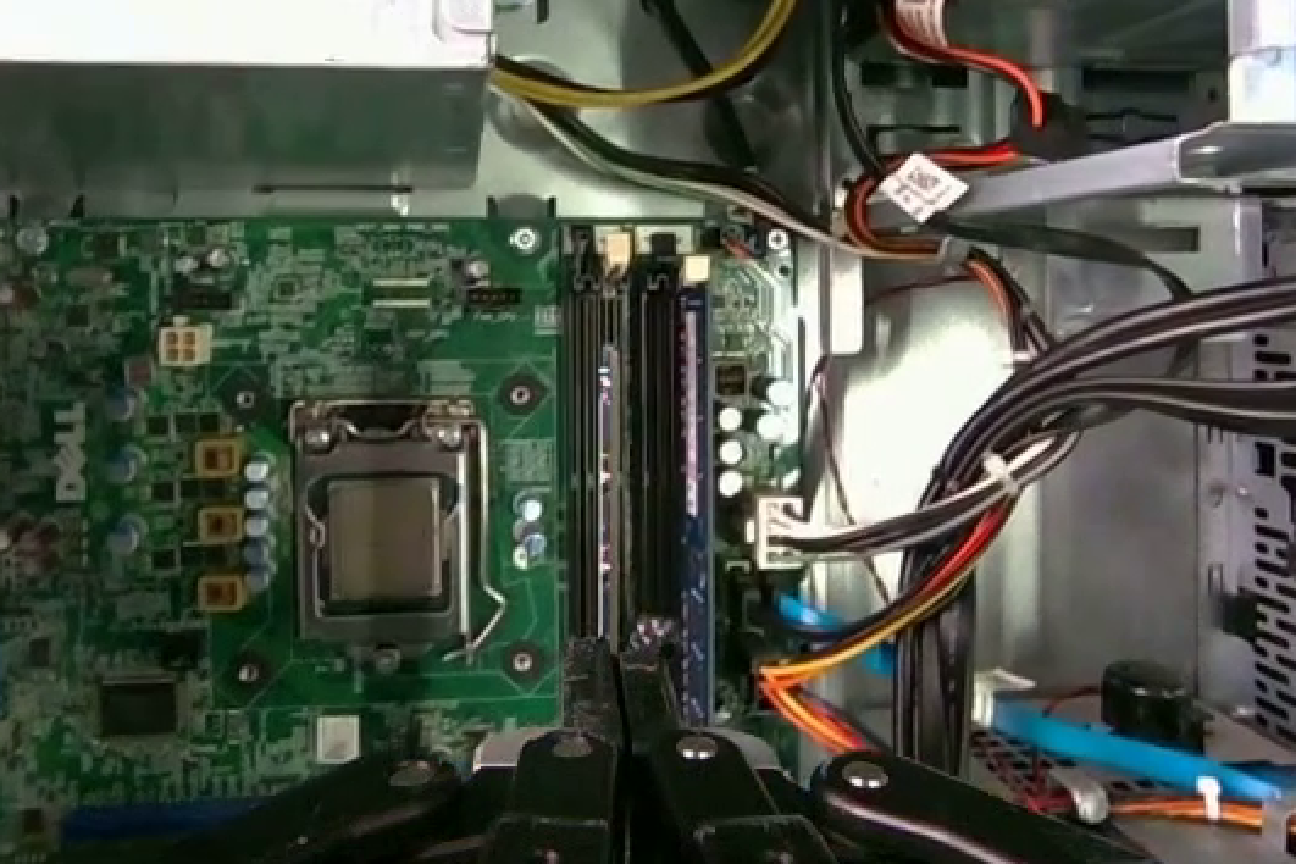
the CPU socket located at column 389, row 472 aperture needed - 0.049 m
